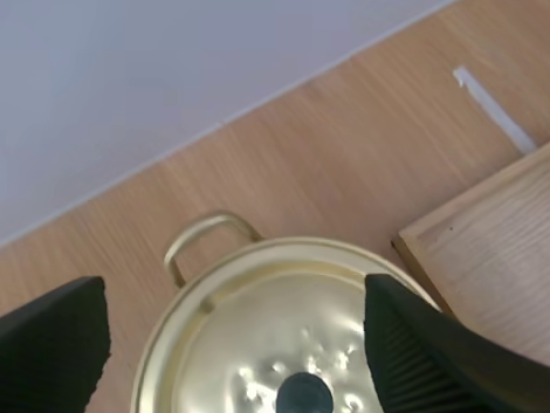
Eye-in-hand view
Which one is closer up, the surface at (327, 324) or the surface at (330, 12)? The surface at (327, 324)
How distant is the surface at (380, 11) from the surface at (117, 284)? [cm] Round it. About 29 centimetres
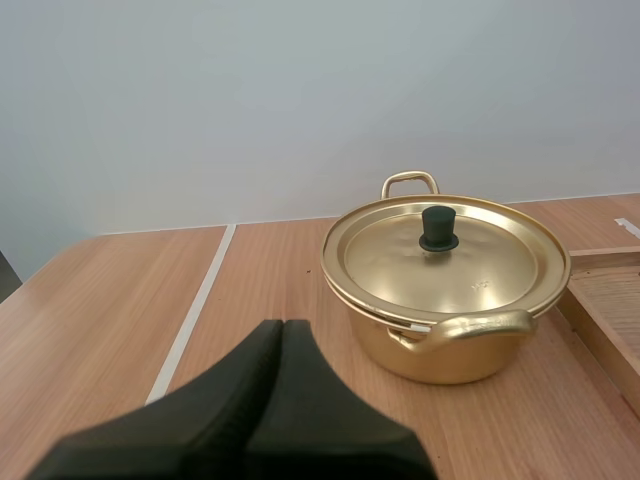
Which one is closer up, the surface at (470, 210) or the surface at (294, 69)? The surface at (470, 210)
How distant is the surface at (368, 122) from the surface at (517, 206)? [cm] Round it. About 21 centimetres
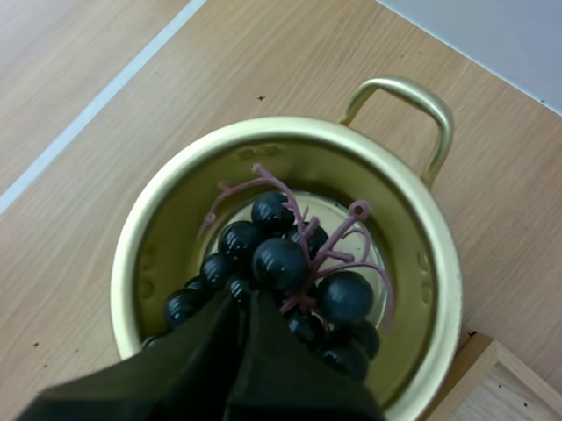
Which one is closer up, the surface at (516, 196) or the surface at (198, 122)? The surface at (516, 196)
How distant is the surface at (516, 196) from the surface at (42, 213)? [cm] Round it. About 34 centimetres
